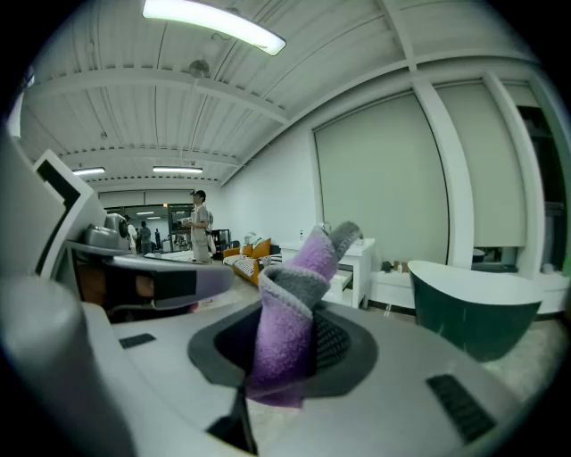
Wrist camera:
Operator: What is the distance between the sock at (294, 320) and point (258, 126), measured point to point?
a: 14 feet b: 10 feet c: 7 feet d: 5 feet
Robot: b: 10 feet
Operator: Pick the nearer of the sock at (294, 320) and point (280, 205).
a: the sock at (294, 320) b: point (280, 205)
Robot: a: the sock at (294, 320)
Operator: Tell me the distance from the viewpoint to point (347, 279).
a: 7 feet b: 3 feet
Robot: b: 3 feet
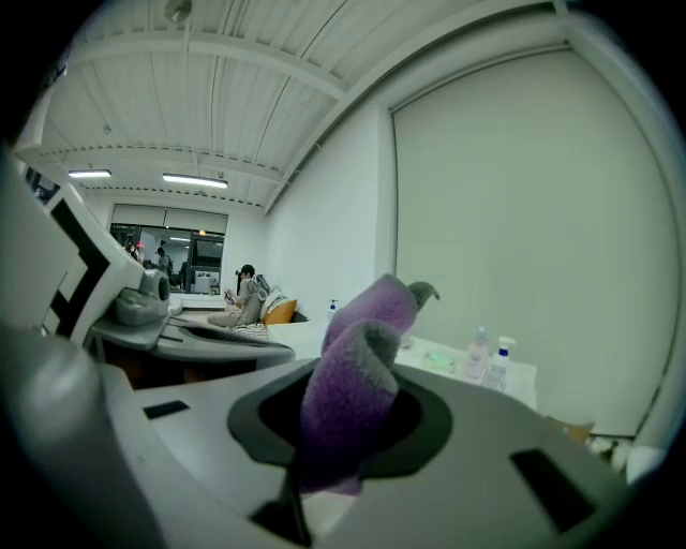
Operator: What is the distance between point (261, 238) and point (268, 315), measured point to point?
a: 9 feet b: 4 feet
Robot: a: 9 feet
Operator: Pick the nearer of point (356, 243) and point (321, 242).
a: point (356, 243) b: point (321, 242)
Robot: a: point (356, 243)
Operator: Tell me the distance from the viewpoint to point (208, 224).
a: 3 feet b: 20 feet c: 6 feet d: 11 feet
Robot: d: 11 feet
